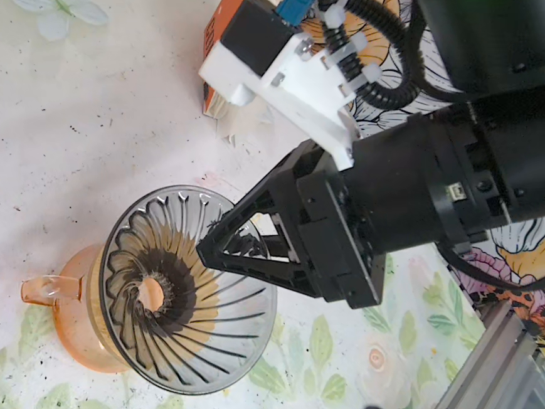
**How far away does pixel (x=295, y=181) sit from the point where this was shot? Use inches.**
8 in.

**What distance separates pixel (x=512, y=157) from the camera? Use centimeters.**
20 cm.

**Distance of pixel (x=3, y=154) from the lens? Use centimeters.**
34 cm.

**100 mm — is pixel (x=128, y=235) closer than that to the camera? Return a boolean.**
False

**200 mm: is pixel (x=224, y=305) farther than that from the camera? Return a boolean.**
True

